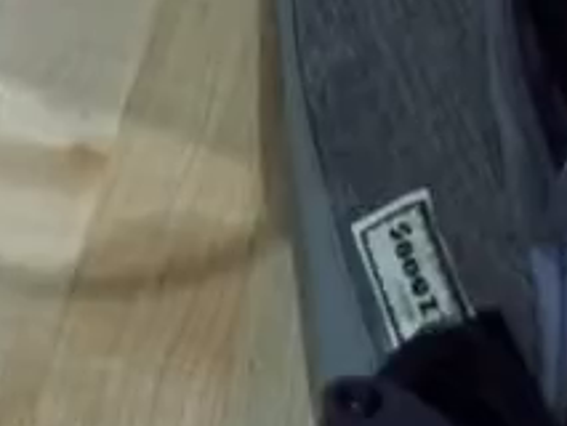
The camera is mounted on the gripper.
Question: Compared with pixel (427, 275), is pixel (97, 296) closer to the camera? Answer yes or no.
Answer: no

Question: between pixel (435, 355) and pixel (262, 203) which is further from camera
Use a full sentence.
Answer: Comparing pixel (435, 355) with pixel (262, 203), the object at greater depth is pixel (262, 203).

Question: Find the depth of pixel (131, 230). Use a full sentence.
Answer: In this image, the depth of pixel (131, 230) is roughly 26.6 centimetres.

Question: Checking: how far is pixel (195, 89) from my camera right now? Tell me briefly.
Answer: The depth at pixel (195, 89) is 29.5 centimetres.

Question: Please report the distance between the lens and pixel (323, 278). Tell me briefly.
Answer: The picture puts pixel (323, 278) at a depth of 23.4 centimetres.

